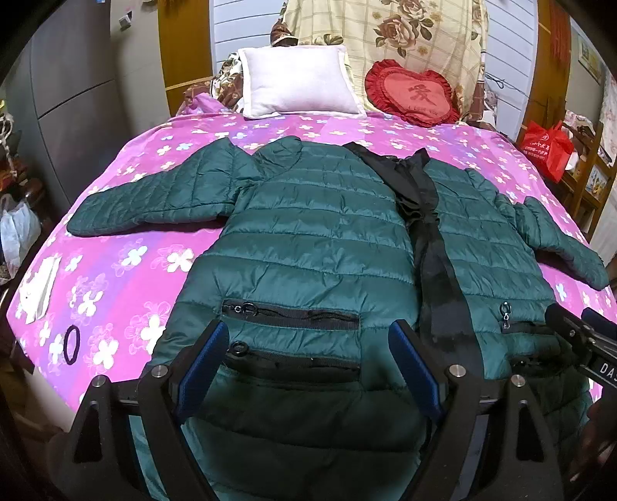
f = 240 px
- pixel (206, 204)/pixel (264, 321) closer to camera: Pixel (264, 321).
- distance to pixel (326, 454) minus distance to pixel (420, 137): -47.9 centimeters.
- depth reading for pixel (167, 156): 47.1 centimeters.
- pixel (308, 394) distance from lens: 13.7 centimeters.
